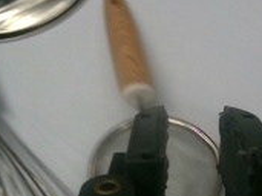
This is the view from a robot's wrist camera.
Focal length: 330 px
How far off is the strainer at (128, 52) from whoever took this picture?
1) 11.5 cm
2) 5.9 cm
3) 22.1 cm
3
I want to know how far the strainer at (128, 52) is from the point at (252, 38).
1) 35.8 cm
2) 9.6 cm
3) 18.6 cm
2
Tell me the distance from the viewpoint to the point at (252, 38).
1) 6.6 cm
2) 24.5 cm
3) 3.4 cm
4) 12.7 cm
2
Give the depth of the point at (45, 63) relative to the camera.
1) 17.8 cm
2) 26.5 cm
2
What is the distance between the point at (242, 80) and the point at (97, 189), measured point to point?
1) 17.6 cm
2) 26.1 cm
1
